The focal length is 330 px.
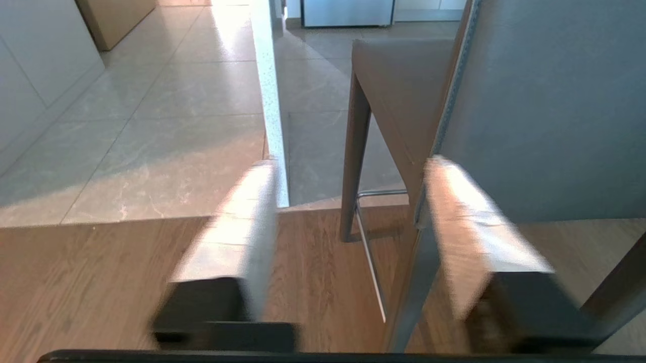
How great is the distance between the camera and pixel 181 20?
95.43 inches

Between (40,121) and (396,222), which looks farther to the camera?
(40,121)

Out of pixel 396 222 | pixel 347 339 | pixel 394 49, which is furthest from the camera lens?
pixel 396 222

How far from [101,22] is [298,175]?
1.718 m

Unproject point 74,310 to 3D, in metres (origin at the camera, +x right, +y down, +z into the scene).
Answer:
(-0.627, 0.317, 0.828)

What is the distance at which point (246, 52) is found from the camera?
200.6 cm

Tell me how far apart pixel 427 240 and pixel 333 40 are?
6.747 feet

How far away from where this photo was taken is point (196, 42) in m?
2.135

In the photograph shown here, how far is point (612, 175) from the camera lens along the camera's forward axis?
0.968 ft

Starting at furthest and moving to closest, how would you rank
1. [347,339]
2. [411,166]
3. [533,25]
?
[347,339], [411,166], [533,25]

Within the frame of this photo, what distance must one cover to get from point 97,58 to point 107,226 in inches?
48.55

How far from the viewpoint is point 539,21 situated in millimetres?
196

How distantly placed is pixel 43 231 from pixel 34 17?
0.994 meters

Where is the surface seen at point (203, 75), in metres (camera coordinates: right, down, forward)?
(-0.644, -0.591, 1.780)

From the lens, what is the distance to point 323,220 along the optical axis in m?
1.041

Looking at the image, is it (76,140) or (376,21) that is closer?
(76,140)

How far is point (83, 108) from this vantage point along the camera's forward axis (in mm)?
1538

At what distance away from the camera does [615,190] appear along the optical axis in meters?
0.309

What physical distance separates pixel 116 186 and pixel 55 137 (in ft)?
1.625

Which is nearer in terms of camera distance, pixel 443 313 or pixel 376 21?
pixel 443 313

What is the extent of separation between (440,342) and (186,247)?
72.8 cm

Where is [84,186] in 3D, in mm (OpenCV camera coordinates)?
(-839, 3, 1153)

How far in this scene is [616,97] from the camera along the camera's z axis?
0.782 feet
